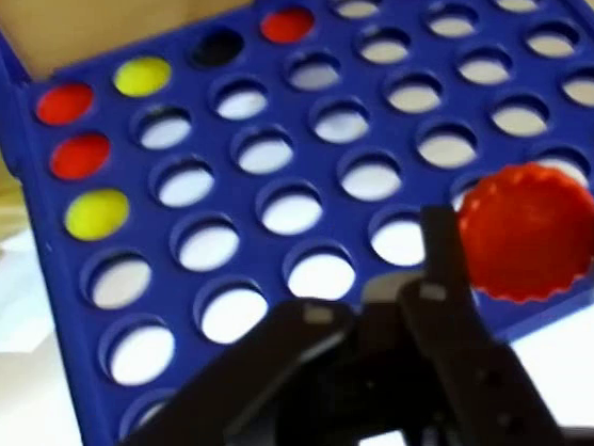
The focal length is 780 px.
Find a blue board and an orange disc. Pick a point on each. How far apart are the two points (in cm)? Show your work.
Blue board: at (222, 122), depth ≈ 32.9 cm
Orange disc: at (530, 212), depth ≈ 16.2 cm
Difference across the image ≈ 10.3 cm
Depth difference = 32.9 - 16.2 = 16.7 cm
Distance = √(difference across the image² + depth difference²) = √(10.3² + 16.7²) = 19.6 cm
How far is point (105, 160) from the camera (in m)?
0.320
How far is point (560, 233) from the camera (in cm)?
16.3
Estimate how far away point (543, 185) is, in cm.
16.0
